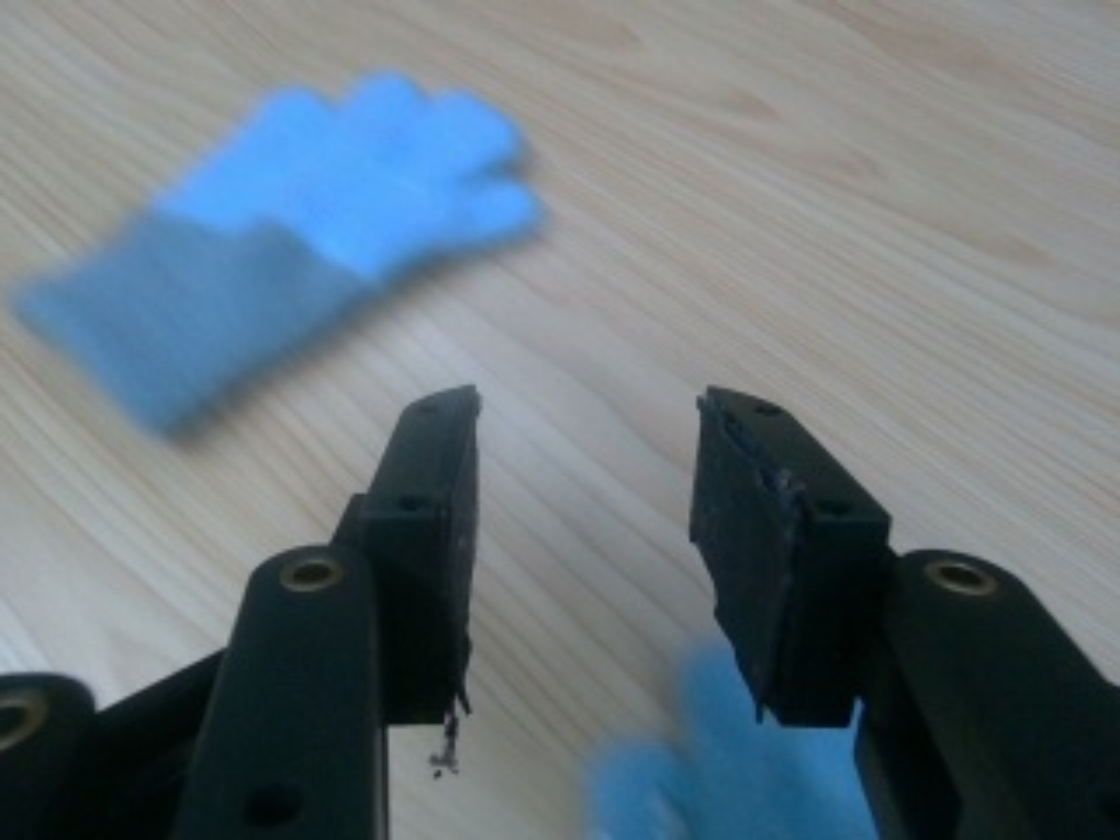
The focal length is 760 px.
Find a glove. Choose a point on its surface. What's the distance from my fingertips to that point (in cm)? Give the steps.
Where the fingertips would meet: at (573, 463), depth ≈ 11.2 cm
Glove: at (369, 187), depth ≈ 20.3 cm
Forward = object depth - fingertip depth = 20.3 - 11.2 = 9.1 cm
Right of the fingertips ≈ -4.7 cm
Down from the fingertips ≈ -6.8 cm
Straight-line distance = sqrt(forward^2 + right^2 + down^2) = sqrt(9.1^2 + (-4.7)^2 + (-6.8)^2) = 12.3 cm
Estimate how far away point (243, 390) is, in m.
0.187
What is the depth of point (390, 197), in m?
0.201
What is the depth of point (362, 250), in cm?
19.4
